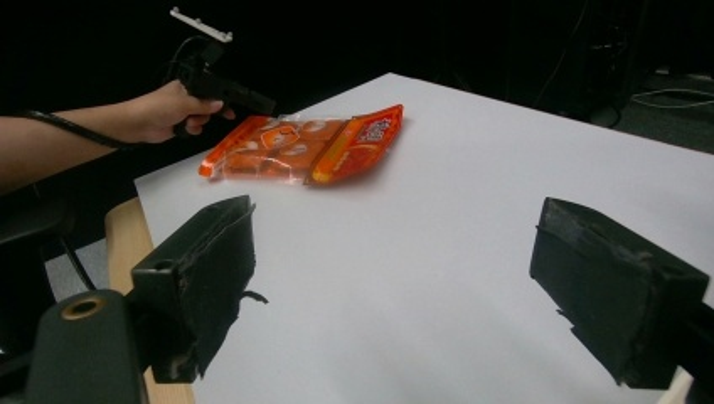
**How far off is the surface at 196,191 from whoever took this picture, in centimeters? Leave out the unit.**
49.9

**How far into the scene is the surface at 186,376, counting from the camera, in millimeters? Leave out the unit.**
71

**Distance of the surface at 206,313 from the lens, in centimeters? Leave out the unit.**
7.4

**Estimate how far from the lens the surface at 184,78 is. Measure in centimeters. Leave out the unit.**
50.1

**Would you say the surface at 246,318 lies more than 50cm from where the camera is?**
no

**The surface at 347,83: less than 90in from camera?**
yes

